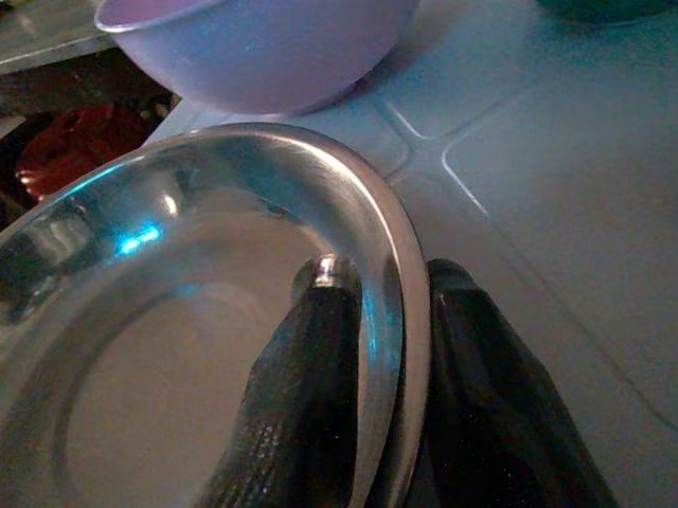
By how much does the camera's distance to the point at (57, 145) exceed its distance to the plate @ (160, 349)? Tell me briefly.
Roughly 86.7cm.
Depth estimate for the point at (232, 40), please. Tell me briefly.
It's roughly 13.2cm from the lens.
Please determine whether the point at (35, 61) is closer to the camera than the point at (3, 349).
nope
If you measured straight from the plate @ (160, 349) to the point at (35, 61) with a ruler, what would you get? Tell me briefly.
They're about 53.7cm apart.
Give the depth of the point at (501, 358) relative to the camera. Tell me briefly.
The point at (501, 358) sits about 6.5cm away.
